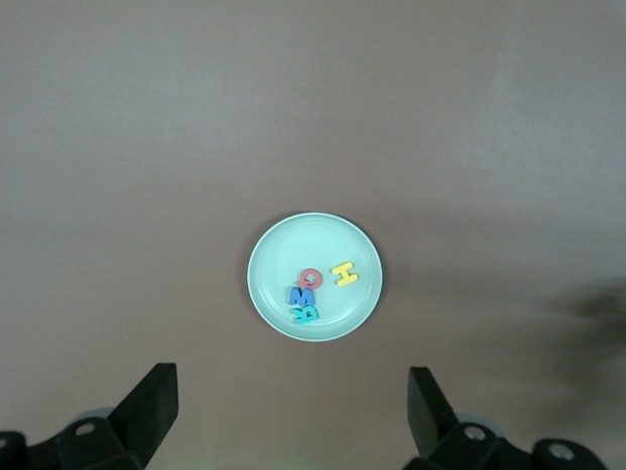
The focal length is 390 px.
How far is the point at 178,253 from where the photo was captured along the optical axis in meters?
0.60

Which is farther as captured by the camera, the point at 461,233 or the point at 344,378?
the point at 344,378

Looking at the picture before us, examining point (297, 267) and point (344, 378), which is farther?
point (344, 378)

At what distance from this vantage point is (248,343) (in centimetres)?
63.1

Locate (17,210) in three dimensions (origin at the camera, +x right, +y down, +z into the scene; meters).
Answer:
(-0.442, -0.037, 0.589)

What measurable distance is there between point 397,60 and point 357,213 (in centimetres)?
22.2

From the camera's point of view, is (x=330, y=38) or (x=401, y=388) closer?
(x=330, y=38)

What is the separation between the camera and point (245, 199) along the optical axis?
1.920 feet

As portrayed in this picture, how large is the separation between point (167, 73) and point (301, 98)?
0.624 ft

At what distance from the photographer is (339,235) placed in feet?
1.94

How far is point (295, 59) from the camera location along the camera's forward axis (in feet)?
1.79

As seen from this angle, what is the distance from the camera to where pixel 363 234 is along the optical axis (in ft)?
1.85

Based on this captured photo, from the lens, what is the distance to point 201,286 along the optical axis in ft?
2.01

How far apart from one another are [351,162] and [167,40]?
0.31 metres

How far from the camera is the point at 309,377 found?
64.2cm

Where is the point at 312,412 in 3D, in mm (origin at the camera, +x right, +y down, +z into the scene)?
(-1, 299, 655)

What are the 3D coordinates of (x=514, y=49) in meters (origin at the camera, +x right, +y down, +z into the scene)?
(0.280, -0.259, 0.541)

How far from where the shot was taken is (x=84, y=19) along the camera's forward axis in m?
0.54

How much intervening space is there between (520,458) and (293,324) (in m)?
0.52

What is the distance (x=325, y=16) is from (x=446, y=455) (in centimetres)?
56.4

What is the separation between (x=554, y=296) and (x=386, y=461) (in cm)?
39.6
